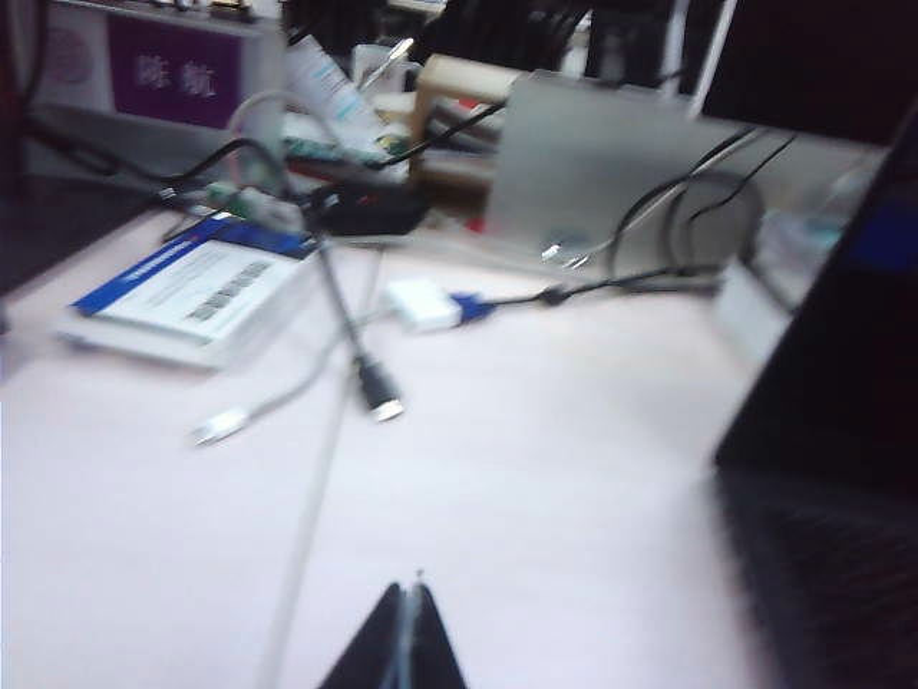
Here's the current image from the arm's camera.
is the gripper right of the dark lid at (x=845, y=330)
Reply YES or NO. NO
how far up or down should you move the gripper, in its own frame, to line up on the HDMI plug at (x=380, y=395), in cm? 13.7 cm down
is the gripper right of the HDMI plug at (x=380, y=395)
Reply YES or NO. YES
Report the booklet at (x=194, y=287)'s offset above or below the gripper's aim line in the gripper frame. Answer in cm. 10.0 cm down
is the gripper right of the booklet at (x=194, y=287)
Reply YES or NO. YES
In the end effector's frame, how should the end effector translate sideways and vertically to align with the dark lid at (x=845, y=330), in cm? 20.0 cm right, then 7.7 cm down
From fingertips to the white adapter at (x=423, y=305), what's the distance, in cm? 40.8 cm
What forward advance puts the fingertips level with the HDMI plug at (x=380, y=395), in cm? 26.4 cm
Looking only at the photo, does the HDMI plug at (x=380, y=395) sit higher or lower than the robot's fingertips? higher
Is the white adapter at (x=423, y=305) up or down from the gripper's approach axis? down
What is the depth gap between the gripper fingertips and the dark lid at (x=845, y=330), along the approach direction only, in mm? 236 mm
